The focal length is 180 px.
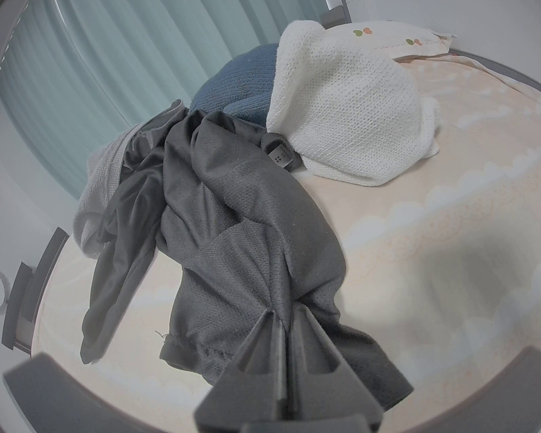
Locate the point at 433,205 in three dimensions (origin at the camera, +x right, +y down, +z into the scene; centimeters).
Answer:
(10.0, -0.7, 8.2)

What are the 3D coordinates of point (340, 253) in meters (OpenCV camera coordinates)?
(0.039, 0.021, 0.092)

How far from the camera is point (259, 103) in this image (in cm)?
13.6

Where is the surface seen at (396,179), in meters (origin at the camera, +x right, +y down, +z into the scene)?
(0.088, -0.026, 0.105)

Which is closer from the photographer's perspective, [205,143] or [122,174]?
[205,143]

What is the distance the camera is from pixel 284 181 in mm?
102

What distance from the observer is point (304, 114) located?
0.105 m

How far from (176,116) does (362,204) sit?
272mm

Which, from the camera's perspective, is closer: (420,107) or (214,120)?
(420,107)

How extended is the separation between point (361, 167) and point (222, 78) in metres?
0.175

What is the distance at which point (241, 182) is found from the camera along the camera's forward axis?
0.331 feet

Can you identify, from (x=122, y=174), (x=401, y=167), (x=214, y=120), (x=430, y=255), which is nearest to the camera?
(x=430, y=255)

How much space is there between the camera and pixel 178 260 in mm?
144

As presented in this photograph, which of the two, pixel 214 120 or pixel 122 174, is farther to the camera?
pixel 122 174

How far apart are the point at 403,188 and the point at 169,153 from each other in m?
0.234

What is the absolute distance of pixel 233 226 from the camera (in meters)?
0.129

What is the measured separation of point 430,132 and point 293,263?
0.130m

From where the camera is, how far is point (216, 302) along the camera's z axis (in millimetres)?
96

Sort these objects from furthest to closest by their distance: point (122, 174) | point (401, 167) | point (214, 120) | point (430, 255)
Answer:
point (122, 174) → point (214, 120) → point (401, 167) → point (430, 255)

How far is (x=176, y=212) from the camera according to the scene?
0.171 meters

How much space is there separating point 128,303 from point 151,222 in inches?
3.56

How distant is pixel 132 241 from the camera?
0.521ft

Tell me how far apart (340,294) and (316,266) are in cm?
1.9
